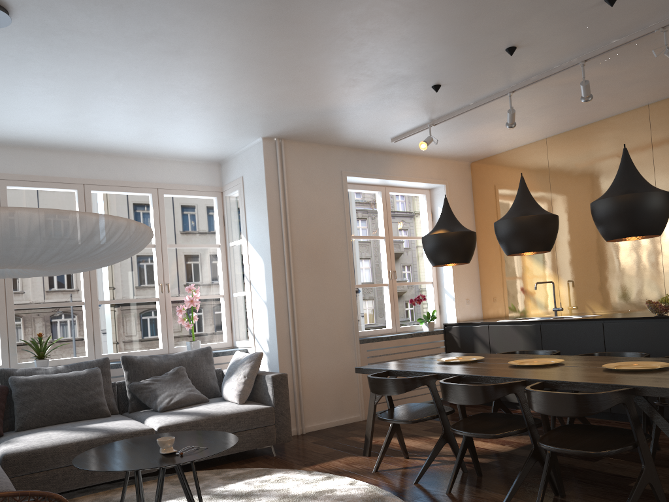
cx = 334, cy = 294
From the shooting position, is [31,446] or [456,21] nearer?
[456,21]

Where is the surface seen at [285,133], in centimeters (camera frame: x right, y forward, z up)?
(-45, 533, 148)

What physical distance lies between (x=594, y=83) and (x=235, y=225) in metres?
27.9

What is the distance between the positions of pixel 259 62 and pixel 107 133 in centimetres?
186

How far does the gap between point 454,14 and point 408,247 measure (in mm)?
59344

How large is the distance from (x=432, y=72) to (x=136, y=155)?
120 inches

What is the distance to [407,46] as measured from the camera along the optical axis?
3.70 meters

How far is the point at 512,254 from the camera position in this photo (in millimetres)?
3959

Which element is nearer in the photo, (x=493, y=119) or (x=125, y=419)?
(x=125, y=419)

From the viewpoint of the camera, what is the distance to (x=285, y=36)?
3.45 meters

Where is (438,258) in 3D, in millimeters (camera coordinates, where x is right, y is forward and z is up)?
(773, 4286, 267)

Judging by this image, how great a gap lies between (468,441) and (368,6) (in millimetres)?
2629

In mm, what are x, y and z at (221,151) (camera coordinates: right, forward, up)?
(-1125, 5733, 1420)

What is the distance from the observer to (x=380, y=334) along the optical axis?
6.35 m

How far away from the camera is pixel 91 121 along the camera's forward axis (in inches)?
182

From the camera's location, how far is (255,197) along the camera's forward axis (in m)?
5.57

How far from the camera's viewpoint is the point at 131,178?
5.62m

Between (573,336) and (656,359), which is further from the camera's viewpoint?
(573,336)

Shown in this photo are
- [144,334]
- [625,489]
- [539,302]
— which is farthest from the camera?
[144,334]

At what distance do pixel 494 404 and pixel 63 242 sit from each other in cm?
358

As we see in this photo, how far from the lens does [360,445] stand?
4788 mm

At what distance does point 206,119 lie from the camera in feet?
15.7

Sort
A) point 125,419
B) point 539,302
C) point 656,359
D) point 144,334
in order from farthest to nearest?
point 144,334 → point 539,302 → point 125,419 → point 656,359
